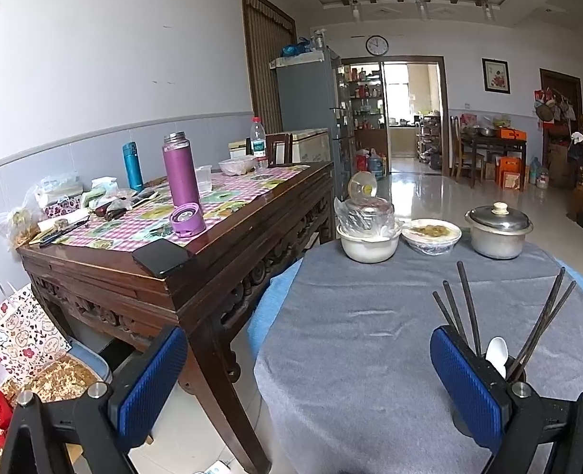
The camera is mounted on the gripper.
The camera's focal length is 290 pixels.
What's the depth to the spot at [491, 154]? Report lengths in meters. Leave out the unit.

3.65

Tell me the distance between the camera and the spot at [169, 285]. Report lengths in meters. Leave out the unit.

0.40

Distance between the spot at [373, 61] and the spot at [312, 219] please
Report lengths in meters. Leave out the unit.

4.29

